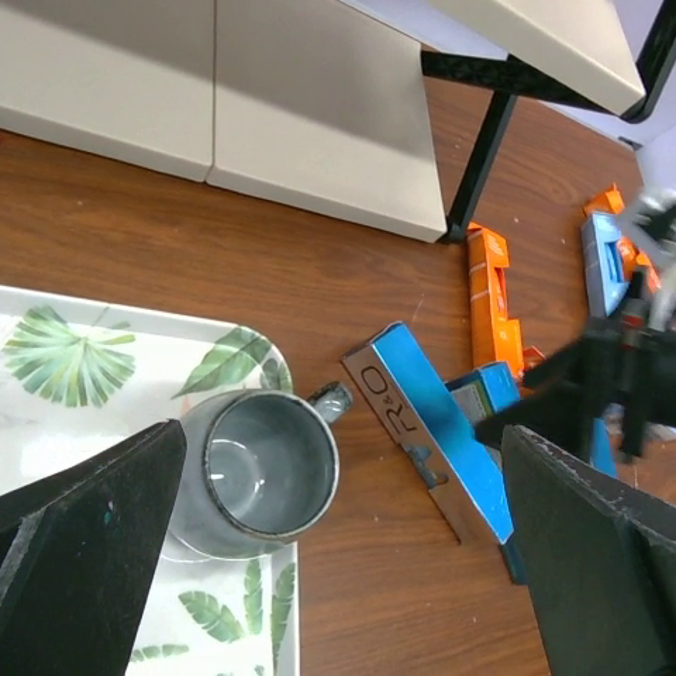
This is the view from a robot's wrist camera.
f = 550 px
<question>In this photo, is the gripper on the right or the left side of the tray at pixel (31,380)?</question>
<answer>right</answer>
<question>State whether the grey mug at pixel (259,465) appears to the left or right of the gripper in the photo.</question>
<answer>left</answer>
